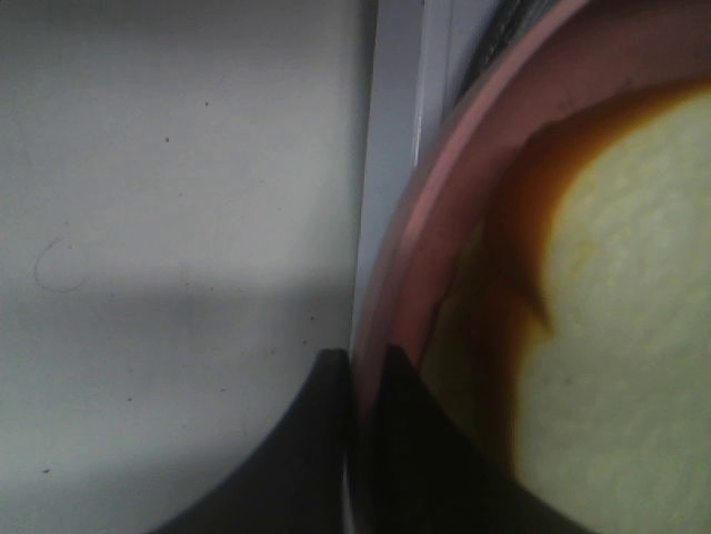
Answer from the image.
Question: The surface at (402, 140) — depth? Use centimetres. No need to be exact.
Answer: 16 cm

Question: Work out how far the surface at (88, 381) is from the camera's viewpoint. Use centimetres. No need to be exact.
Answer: 16 cm

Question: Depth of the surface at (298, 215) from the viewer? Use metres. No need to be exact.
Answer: 0.19 m

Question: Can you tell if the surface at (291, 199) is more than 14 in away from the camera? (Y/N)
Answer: N

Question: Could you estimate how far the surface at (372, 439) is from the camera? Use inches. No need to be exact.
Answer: 4 in

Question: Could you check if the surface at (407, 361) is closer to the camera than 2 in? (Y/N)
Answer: N

